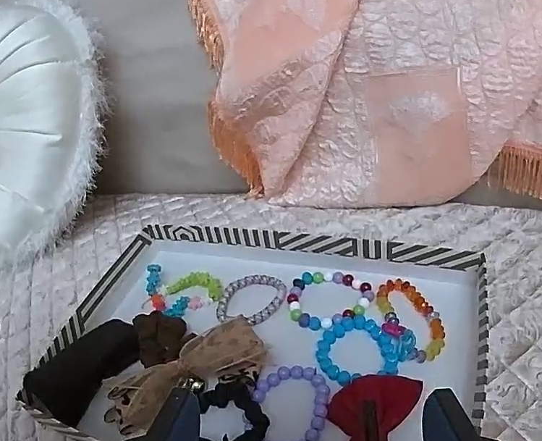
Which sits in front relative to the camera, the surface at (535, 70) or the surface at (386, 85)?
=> The surface at (535, 70)
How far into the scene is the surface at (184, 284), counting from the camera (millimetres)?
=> 412 mm
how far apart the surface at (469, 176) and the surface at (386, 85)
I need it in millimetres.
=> 122 mm
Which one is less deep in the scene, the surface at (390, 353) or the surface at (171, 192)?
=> The surface at (390, 353)
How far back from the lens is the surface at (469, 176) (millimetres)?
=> 410 mm
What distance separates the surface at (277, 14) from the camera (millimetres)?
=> 418 mm
